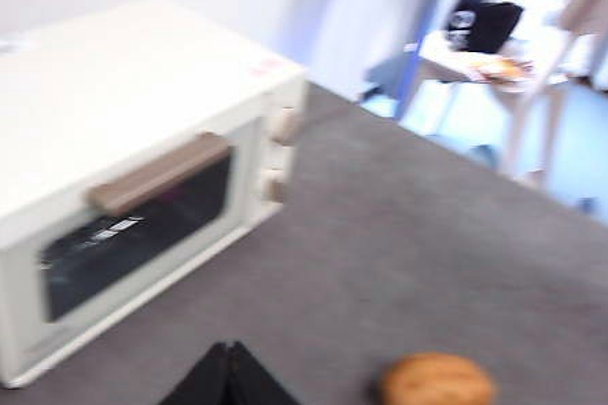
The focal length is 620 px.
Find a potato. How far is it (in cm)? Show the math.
Pixel: (438, 390)
Opposite edges: (378, 390), (497, 390)
Size in the image = 497 - 378 = 119 px
Physical size ≈ 10.0 cm
Depth = focal length · physical size / size in the image = 620 · 10.0 / 119 = 52.1 cm
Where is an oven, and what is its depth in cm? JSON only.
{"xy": [73, 169], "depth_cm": 43.6}
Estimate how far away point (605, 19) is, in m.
1.62
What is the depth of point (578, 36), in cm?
163.7
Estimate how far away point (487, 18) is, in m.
1.90
